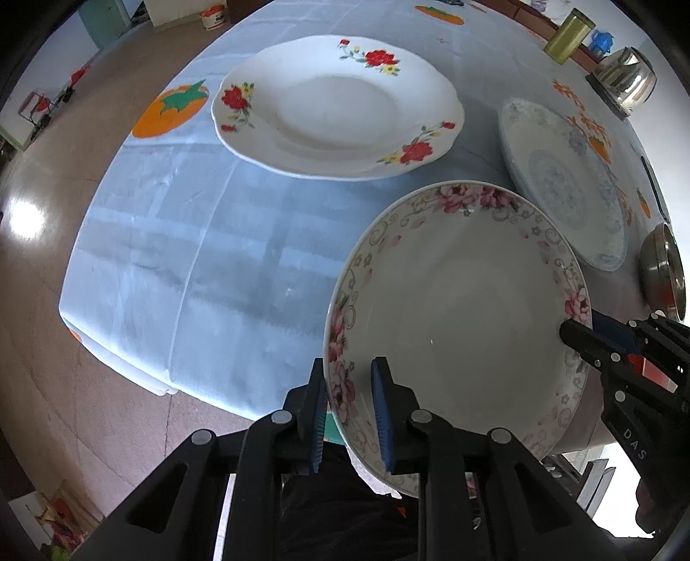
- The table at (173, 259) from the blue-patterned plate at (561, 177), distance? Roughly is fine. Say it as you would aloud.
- Thirty-three centimetres
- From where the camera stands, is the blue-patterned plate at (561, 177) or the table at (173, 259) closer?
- The table
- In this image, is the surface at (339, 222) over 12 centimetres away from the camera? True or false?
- True
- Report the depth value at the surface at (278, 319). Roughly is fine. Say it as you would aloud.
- Fourteen centimetres
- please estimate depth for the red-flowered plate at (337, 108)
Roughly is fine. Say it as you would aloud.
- Sixteen centimetres
